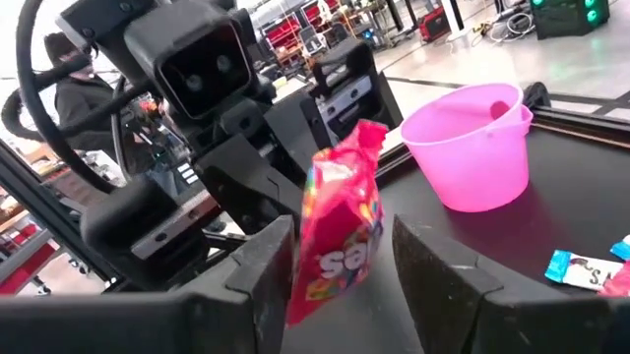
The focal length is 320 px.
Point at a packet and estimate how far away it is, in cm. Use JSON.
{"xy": [339, 226], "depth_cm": 9.8}
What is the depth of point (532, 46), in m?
2.949
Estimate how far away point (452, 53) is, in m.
4.036
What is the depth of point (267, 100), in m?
0.189
